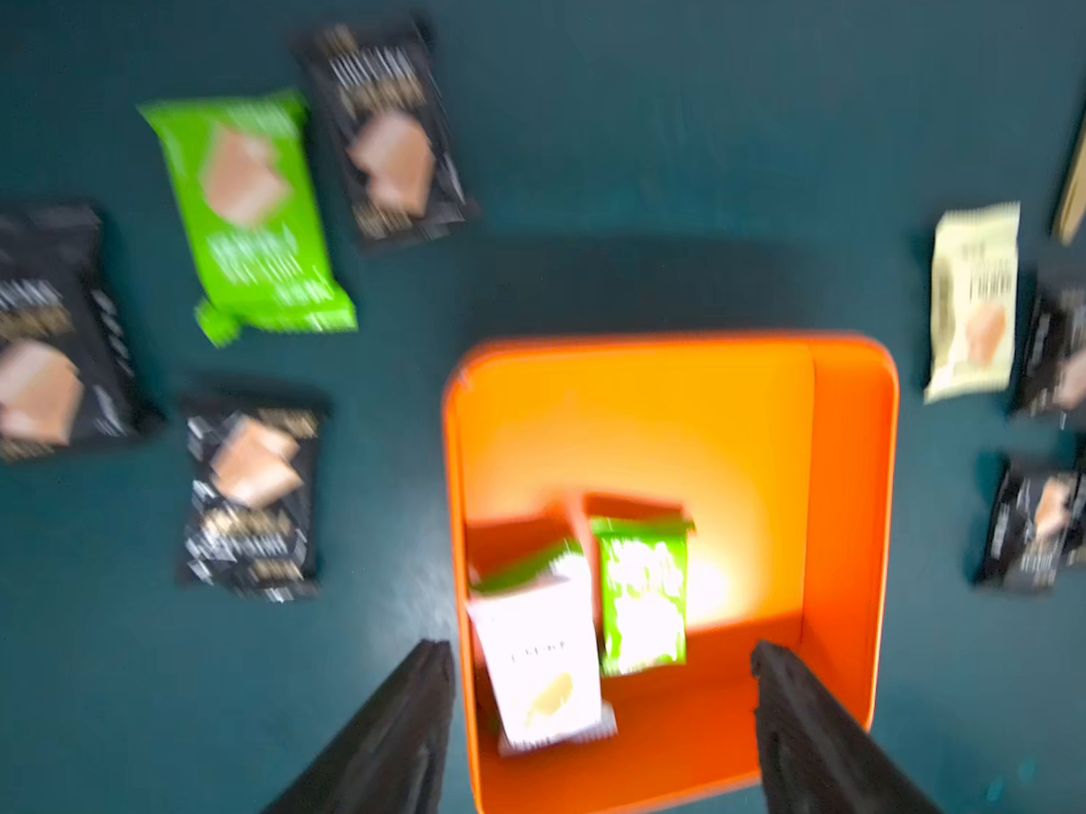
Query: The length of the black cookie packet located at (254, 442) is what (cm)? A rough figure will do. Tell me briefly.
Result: 8 centimeters end to end.
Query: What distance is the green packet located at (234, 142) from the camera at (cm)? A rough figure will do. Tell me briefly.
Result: 18 centimeters, roughly.
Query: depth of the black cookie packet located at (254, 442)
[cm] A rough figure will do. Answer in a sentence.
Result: The black cookie packet located at (254, 442) sits about 19 centimeters away.
